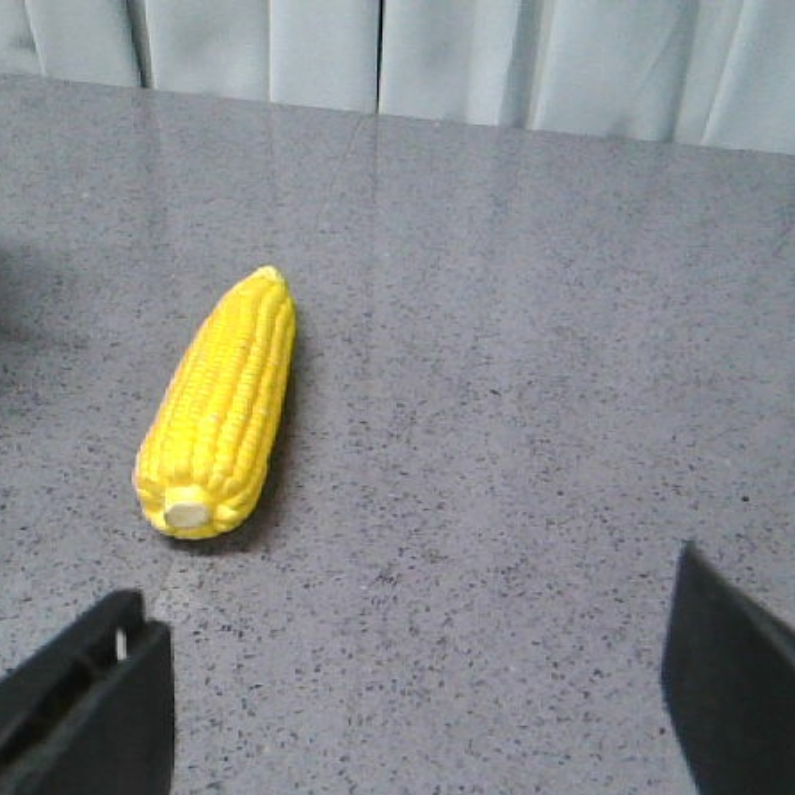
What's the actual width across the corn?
Close to 0.048 m.
